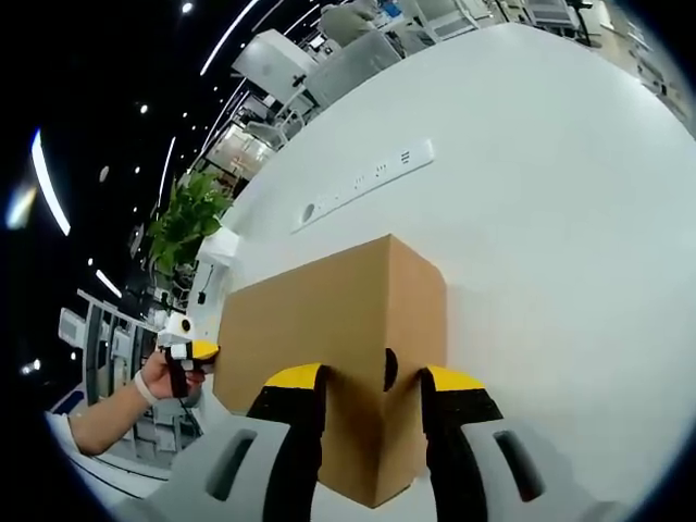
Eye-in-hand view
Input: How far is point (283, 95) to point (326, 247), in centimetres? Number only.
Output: 545.7
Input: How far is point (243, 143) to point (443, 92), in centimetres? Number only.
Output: 578.4
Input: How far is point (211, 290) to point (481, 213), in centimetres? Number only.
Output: 94.9
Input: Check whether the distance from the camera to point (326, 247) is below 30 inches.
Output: yes
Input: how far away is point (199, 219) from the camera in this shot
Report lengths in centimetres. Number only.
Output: 52.9
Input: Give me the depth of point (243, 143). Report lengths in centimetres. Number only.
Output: 444.3
